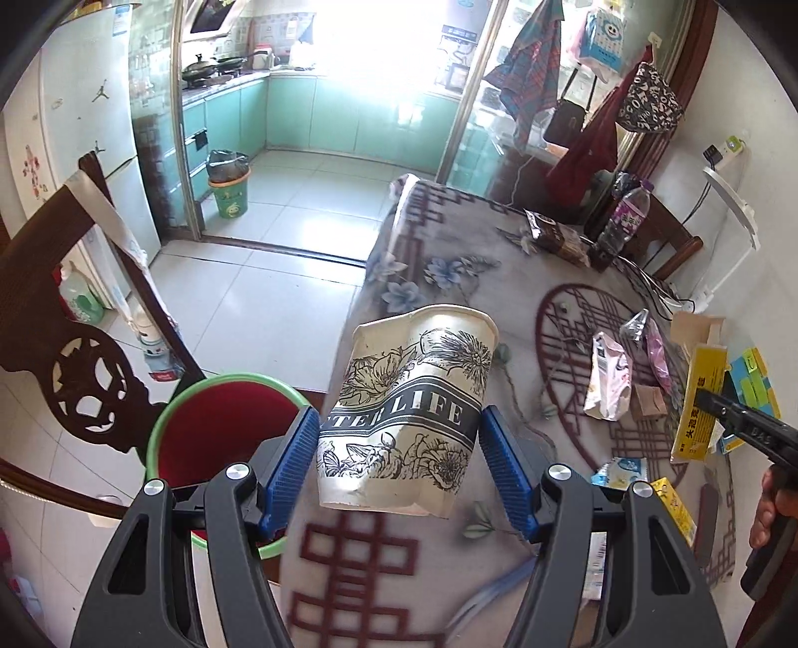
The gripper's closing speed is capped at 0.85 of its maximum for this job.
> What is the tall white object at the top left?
A refrigerator.
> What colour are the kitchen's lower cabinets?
Light green, almost turquoise.
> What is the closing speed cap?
The closing speed is capped at 0.85 of its maximum.
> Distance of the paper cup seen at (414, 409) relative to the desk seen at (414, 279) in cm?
about 34.2 cm
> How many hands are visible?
There is one hand visible.
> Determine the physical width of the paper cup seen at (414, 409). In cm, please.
about 5.6 cm
